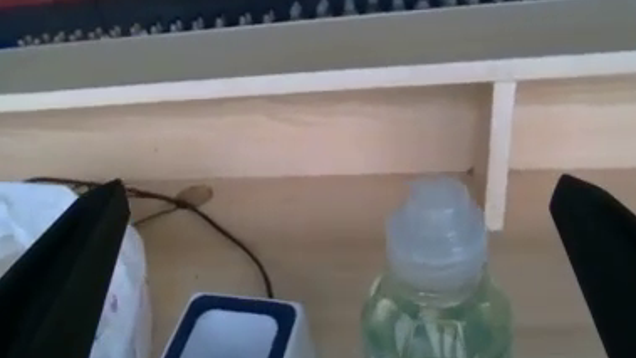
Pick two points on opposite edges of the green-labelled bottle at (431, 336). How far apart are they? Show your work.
Real size ≈ 6.2 cm
Edges: (364, 336), (510, 336)
Size in pixels = 510 - 364 = 146 px
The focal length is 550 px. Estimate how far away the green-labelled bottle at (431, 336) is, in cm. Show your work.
Distance from the camera = focal length * real size / size in pixels = 550 * 6.2 / 146 = 23.4 cm
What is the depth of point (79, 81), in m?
0.47
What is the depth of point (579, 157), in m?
0.57
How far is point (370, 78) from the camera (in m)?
0.41
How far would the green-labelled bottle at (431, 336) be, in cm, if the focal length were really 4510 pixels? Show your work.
Distance from the camera = focal length * real size / size in pixels = 4510 * 6.2 / 146 = 191.5 cm
